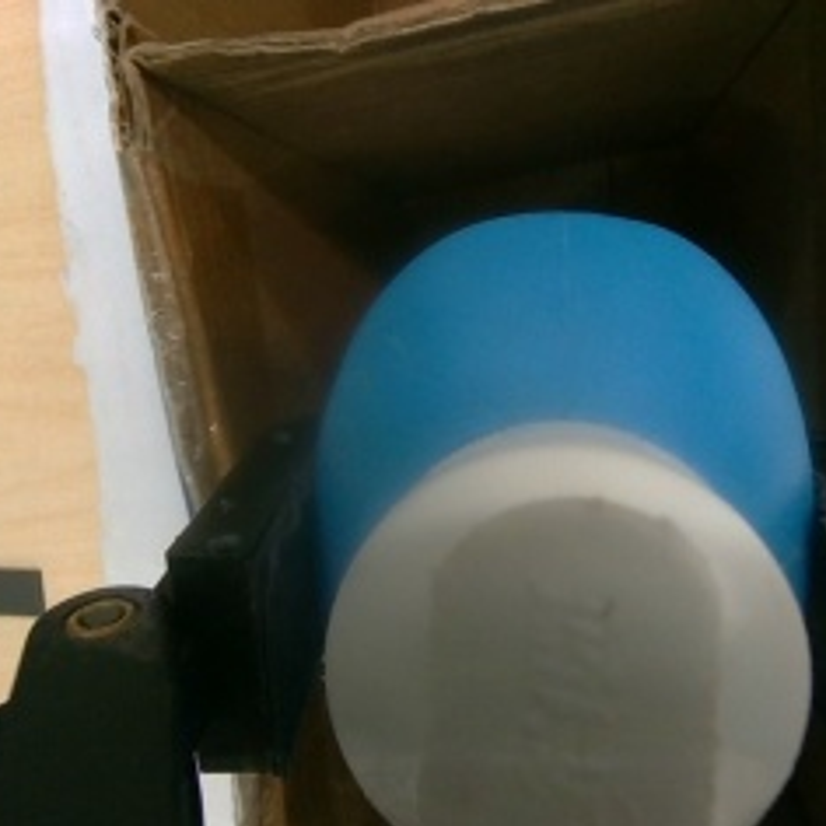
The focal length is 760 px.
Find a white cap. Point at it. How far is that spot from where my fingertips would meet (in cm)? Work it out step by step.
Where the fingertips would meet: pixel (530, 471), depth: about 11.4 cm
White cap: pixel (572, 659), depth: about 6.0 cm
Forward = object depth - fingertip depth = 6.0 - 11.4 = -5.4 cm
Right of the fingertips: about -0.1 cm
Down from the fingertips: about 1.1 cm
Straight-line distance = sqrt(forward^2 + right^2 + down^2) = sqrt((-5.4)^2 + (-0.1)^2 + 1.1^2) = 5.5 cm
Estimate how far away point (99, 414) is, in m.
0.305
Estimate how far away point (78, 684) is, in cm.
6.1
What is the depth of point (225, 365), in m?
0.115
